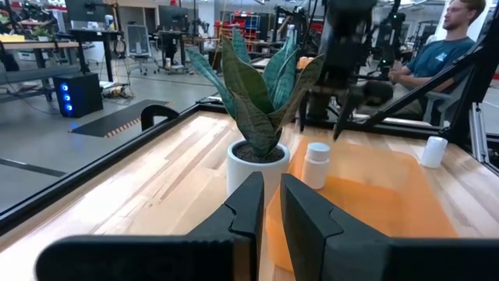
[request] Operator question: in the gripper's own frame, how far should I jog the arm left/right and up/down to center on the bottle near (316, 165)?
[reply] Aligning the claw with the bottle near (316, 165) in the gripper's own frame takes 0.094 m right and 0.118 m down.
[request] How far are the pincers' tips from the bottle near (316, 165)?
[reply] The straight-line distance between the gripper tips and the bottle near (316, 165) is 0.313 m.
